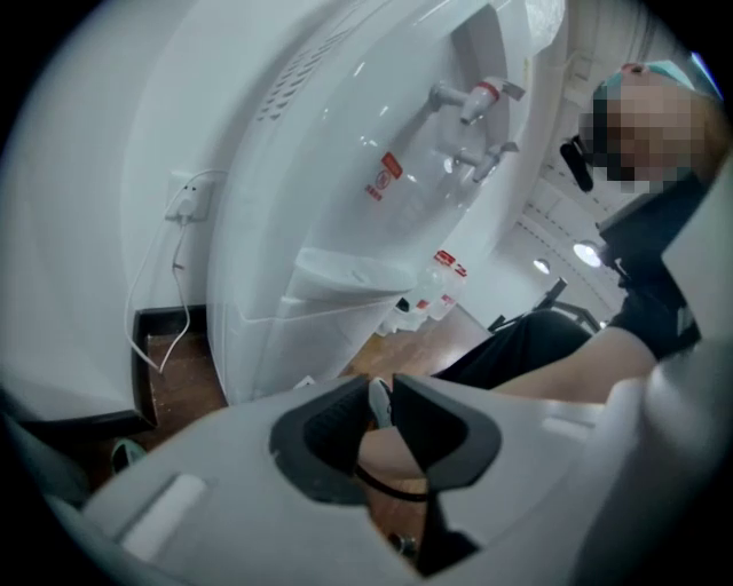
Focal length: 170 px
> What is the depth value of the spot at (x=268, y=334)?
15.3 centimetres
> Depth to the spot at (x=361, y=245), please.
20.2 centimetres
> distance from camera to the spot at (x=406, y=200)?
19.8 centimetres
> Compare the depth of the spot at (x=384, y=356) and the spot at (x=406, y=288); which is closer to the camera?
The spot at (x=406, y=288)
> What's the camera's distance to the spot at (x=387, y=220)?
20.2 centimetres
> How far do you reckon the spot at (x=361, y=245) is from the spot at (x=387, y=220)?
4.5 centimetres
> The spot at (x=384, y=356) to the spot at (x=406, y=288), how far?
64.2 centimetres
